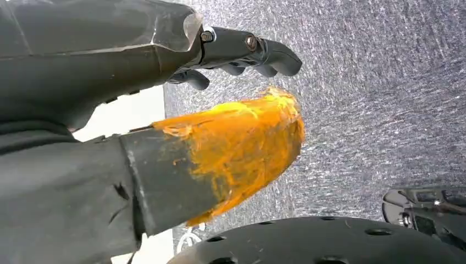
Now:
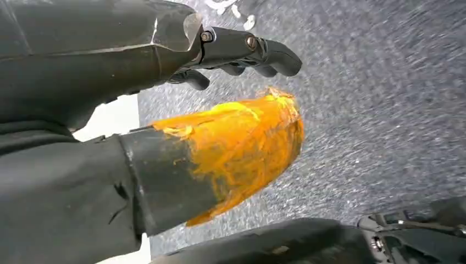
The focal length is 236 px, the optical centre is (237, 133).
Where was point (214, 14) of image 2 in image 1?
out of view
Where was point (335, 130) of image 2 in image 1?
[376, 94]
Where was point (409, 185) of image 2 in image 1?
[454, 164]
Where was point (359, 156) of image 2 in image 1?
[399, 127]
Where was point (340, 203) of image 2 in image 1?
[369, 173]
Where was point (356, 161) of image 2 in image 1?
[396, 132]
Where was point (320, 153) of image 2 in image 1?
[354, 119]
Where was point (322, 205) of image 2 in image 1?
[347, 173]
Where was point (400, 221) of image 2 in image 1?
[436, 202]
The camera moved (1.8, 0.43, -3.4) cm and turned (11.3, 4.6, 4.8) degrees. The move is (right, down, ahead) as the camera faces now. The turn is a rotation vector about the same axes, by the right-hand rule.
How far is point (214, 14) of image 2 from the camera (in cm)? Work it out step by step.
Match in image 1: out of view, so can't triangulate
Estimated depth ≈ 94.5 cm
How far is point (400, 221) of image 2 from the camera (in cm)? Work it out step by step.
Match in image 1: (436, 202)
Lens distortion: small
Without the rotation = (436, 202) rotated by (-11.3, -4.6, -4.8) degrees = (425, 233)
Shift in x = 425 - 400 = 25 px
Pixels from centre = 425 - 237 = 188 px
Depth = (focal length × move right - pixels from centre × move ahead) / shift = (236 × 1.8 - 188 × (-3.4)) / 25 = (424.8 - (-639.2)) / 25 = 1064 / 25 = 42.6 cm
